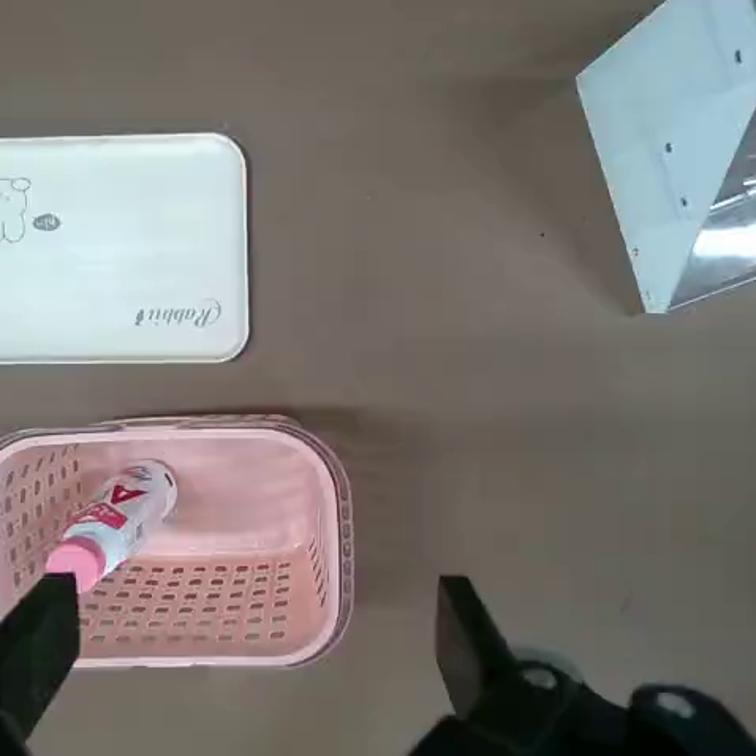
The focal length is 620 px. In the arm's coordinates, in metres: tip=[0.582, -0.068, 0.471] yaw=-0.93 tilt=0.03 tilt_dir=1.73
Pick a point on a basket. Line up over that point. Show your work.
Basket: pixel (198, 611)
Where the gripper would land: (305, 382)
Error right in the image ≈ -0.096 m
Error up in the image ≈ -0.199 m
Image right, in the arm's axes = (cos(yaw), sin(yaw)) = (cos(-0.93), sin(-0.93)) = (0.598, -0.802)
Image up, in the arm's axes = (-sin(yaw), cos(yaw)) = (0.802, 0.598)
Move = error right × image right + error up × image up = -0.096 × (0.598, -0.802) + (-0.199) × (0.802, 0.598) = (-0.217, -0.042) m
Goal = tip + move = (0.582, -0.068) + (-0.217, -0.042) = (0.365, -0.110) m
Distance to move = √((-0.217)² + (-0.042)²) = 0.221 m
Lined up before the move (within 0.02 m)? 0.221 ≥ 0.02, so no
